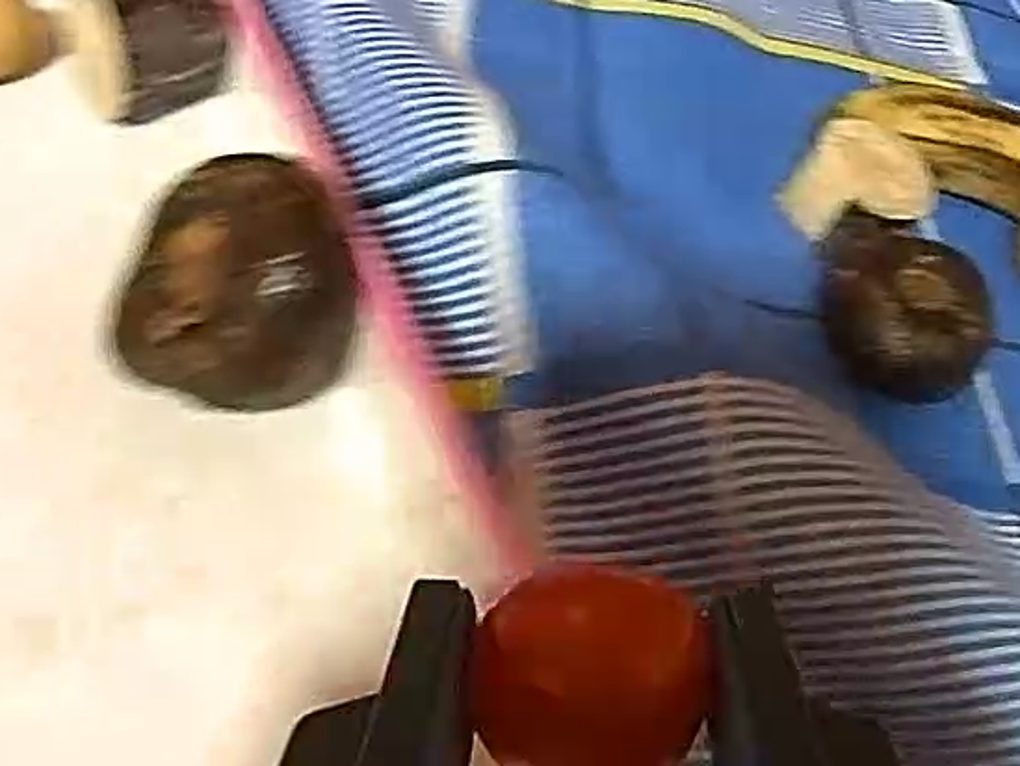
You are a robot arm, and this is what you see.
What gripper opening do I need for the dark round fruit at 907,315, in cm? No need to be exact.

4cm.

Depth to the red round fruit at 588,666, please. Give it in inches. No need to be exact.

4in.

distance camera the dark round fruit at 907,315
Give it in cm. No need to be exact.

24cm.

